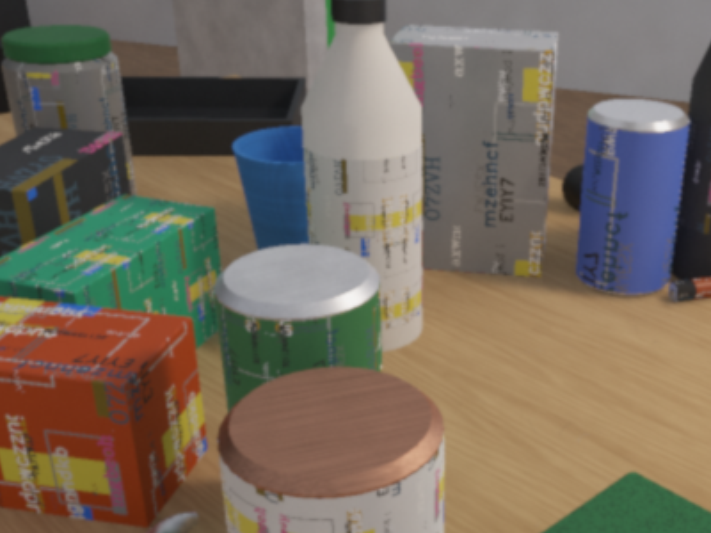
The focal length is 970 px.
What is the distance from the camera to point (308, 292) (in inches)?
14.98

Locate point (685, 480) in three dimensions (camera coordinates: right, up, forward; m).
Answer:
(0.161, -0.105, 0.454)

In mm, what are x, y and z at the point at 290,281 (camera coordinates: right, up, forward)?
(-25, -6, 390)

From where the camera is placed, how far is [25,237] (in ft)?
2.107

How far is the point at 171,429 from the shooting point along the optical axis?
1.502 feet

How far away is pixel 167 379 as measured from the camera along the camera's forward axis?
1.478 ft

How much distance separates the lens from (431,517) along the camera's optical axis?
0.314 m

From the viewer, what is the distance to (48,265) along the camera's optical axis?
0.519 meters

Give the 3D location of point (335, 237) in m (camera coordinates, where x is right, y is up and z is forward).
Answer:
(-0.011, 0.016, 0.559)

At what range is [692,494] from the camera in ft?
1.455

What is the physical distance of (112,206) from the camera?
1.953 feet

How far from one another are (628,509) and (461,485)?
10.4 centimetres

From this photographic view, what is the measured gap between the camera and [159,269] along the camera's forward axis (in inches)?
21.63
